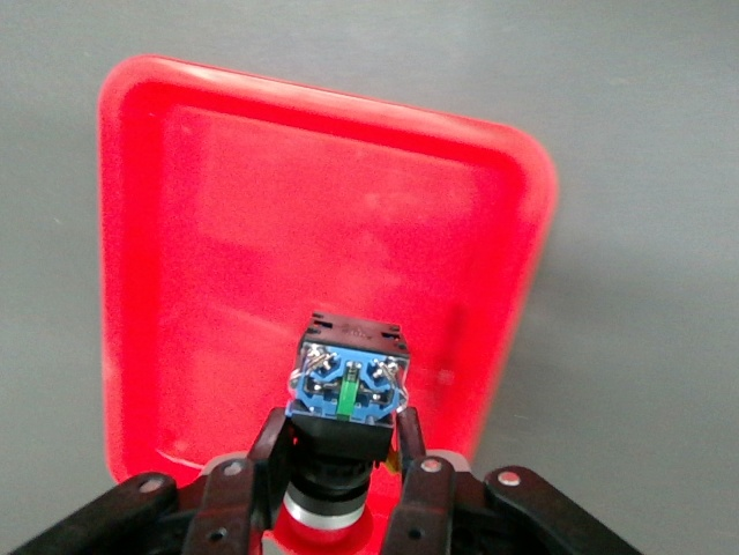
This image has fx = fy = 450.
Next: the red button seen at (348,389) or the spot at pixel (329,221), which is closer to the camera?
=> red button seen at (348,389)
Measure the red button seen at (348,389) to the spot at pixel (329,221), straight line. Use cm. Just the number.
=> 17.5
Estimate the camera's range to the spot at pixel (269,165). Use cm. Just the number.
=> 28.7
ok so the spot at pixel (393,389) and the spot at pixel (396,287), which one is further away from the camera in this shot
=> spot at pixel (396,287)
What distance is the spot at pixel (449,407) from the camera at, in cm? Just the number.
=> 31.7
